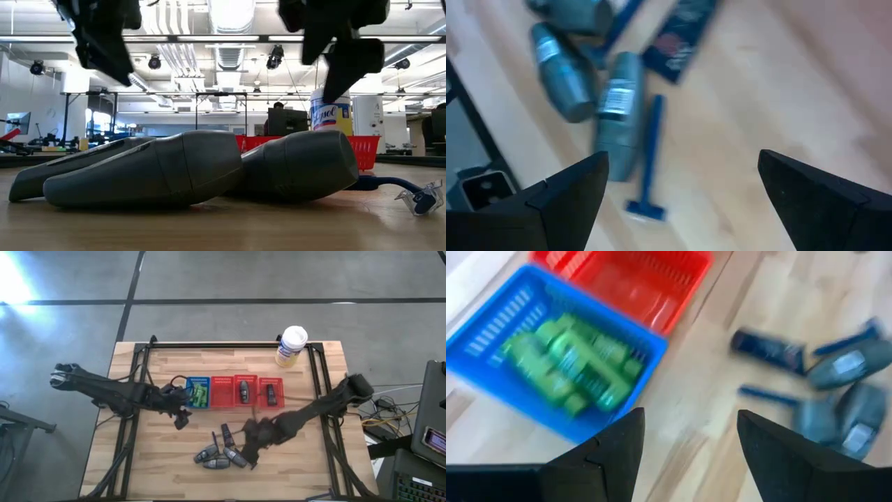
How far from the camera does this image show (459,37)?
278 millimetres

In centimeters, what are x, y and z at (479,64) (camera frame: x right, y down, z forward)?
(-22.9, -7.4, 27.1)

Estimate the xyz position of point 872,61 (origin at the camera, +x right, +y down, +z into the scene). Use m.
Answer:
(0.149, -0.047, 0.164)

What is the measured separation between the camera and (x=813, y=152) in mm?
178

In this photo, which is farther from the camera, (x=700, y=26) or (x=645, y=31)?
(x=645, y=31)

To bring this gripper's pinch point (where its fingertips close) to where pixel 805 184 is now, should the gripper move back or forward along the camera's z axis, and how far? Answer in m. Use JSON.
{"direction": "back", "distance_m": 0.032}

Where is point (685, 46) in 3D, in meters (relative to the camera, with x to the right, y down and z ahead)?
(0.014, -0.066, 0.188)

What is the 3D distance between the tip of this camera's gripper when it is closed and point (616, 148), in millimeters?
89

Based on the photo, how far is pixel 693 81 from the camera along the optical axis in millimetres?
200

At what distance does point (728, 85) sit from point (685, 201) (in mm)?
111

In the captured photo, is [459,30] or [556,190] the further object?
[459,30]

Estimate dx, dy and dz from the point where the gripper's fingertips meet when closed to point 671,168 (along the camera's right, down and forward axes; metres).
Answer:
(-0.008, 0.021, 0.102)

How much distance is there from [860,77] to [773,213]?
0.410 ft

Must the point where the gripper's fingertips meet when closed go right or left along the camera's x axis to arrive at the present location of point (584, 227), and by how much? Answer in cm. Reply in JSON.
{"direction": "left", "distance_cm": 4.1}

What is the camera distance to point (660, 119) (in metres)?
0.20

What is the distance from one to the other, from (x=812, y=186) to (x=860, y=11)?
166 millimetres

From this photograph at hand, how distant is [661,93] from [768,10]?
11.1 centimetres

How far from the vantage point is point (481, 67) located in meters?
0.27

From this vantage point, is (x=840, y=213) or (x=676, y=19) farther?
(x=676, y=19)

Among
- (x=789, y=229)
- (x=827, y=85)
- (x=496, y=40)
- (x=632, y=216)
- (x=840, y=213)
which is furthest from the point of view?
(x=496, y=40)

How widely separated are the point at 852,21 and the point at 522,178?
349 mm

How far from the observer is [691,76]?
0.20m

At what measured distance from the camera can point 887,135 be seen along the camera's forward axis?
0.16 metres

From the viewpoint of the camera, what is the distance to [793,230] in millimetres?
85

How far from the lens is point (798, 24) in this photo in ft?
0.58

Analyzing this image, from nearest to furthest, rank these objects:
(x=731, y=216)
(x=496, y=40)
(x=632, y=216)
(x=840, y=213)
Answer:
(x=840, y=213)
(x=731, y=216)
(x=632, y=216)
(x=496, y=40)

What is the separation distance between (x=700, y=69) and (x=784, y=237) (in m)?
0.16
